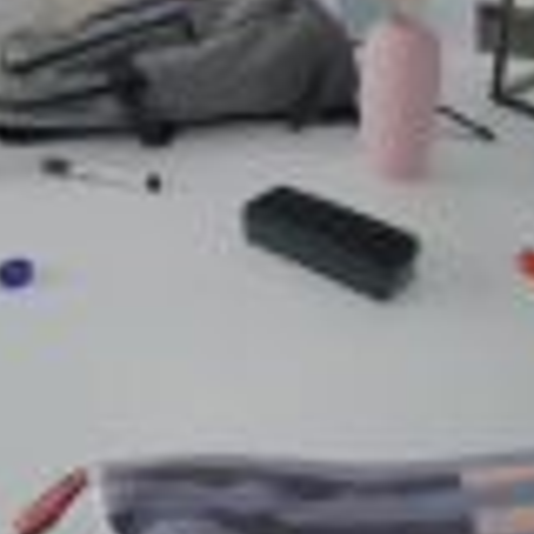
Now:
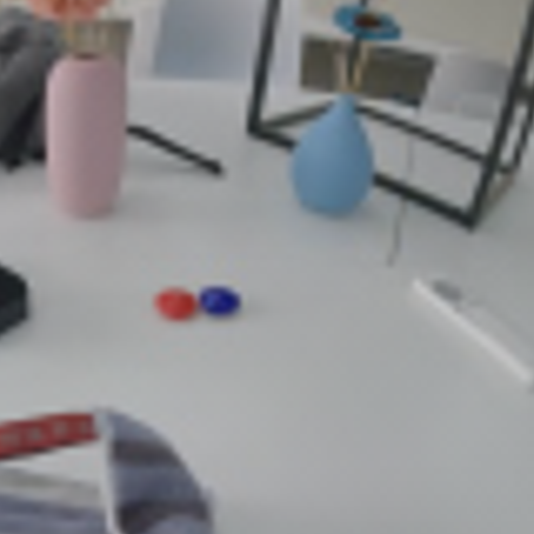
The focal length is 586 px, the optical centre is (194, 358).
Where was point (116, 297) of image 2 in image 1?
[475, 255]
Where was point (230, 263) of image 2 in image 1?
out of view
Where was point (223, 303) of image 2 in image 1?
out of view
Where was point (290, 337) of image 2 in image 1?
out of view
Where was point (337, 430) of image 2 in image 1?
out of view
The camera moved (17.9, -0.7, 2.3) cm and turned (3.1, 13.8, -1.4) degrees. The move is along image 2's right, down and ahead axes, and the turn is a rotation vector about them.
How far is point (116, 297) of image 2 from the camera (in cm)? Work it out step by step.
Same point in image 1: (475, 255)
Lens distortion: too large to triangulate
Depth ≈ 44.8 cm
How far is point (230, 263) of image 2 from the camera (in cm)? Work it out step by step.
Same point in image 1: out of view, so can't triangulate
Depth ≈ 50.8 cm
